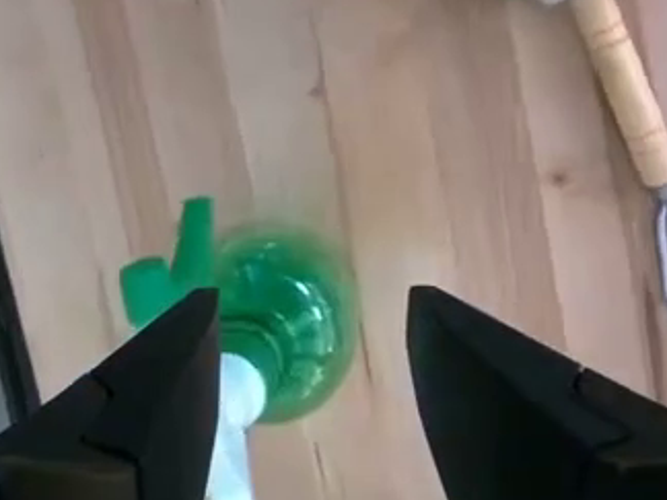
Question: Within the camera frame, is the green spray bottle at pixel (272, 326) situated up or down from the wooden-handled rake fork at pixel (649, 173)? Return JSON.
Answer: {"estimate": "down"}

Question: right or left: the wooden-handled rake fork at pixel (649, 173) position relative to gripper in the photo? Return JSON.
Answer: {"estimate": "right"}

Question: Does the wooden-handled rake fork at pixel (649, 173) appear to the left or to the right of the green spray bottle at pixel (272, 326) in the frame? Return JSON.
Answer: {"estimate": "right"}

Question: In the direction the gripper is pointing, would moving 6 centimetres take the fingertips beyond the green spray bottle at pixel (272, 326)? Return JSON.
Answer: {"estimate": false}

